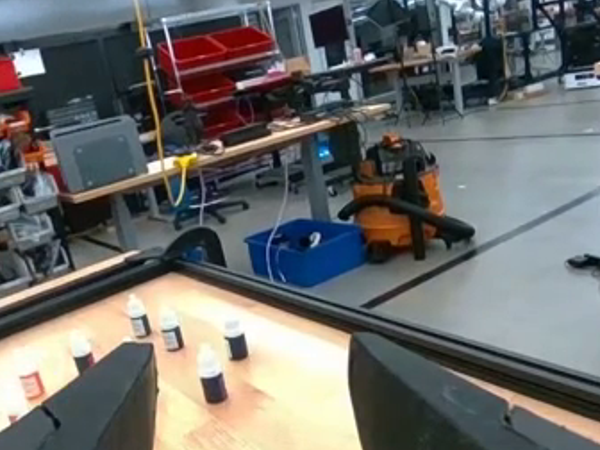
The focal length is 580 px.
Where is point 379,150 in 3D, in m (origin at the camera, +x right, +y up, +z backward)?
(0.384, 0.373, -3.067)

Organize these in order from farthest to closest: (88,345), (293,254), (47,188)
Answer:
(293,254) → (47,188) → (88,345)

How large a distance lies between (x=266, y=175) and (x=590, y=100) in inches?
124.07

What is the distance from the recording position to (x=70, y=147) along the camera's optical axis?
2.279 meters

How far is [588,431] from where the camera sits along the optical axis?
0.368 meters

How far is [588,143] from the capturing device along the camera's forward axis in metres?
4.722

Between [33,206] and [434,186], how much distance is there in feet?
6.395

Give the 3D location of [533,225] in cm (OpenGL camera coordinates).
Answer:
(118.1, -1.2, -323.3)

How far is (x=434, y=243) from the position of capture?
10.528ft

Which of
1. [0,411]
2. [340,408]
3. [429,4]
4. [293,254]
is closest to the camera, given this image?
[340,408]

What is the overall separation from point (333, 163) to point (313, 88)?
2.805 feet

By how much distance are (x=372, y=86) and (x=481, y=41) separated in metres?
1.034

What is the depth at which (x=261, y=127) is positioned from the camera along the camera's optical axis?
3.125 meters

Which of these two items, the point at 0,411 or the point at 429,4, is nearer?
the point at 0,411

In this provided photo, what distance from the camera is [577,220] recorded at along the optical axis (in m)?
3.173

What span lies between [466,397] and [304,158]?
3.241 m

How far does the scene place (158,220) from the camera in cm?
370.7

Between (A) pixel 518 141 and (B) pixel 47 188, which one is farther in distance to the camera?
(A) pixel 518 141

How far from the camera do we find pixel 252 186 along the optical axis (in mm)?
4882

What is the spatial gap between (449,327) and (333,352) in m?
1.870

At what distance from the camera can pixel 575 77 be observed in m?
6.048

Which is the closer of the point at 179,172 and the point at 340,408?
the point at 340,408

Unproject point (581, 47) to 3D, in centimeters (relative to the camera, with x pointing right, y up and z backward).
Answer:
(248.9, 159.6, -579.3)
